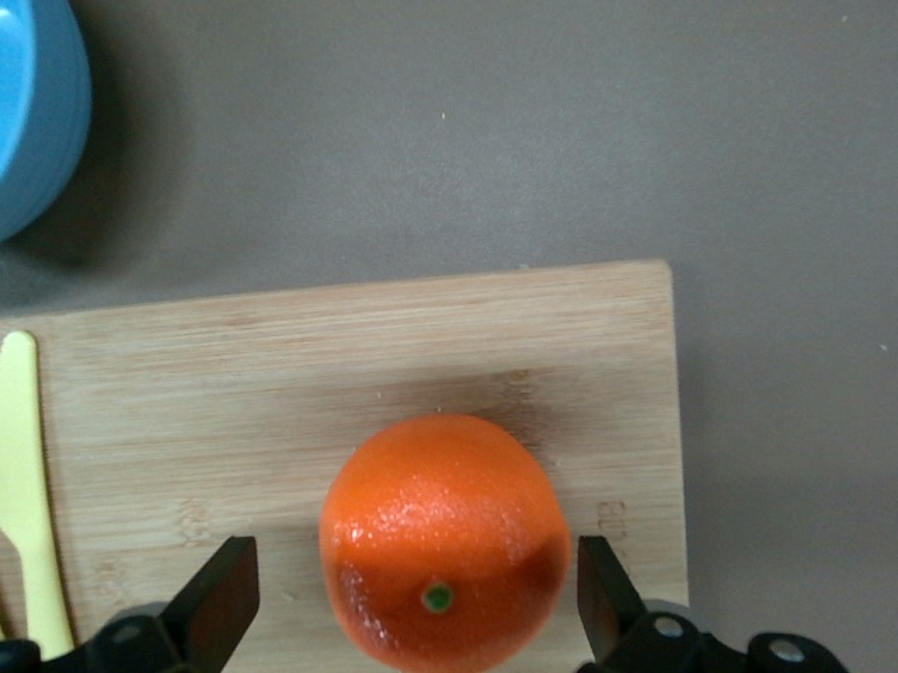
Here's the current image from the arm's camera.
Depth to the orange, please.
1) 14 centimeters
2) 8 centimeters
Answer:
1
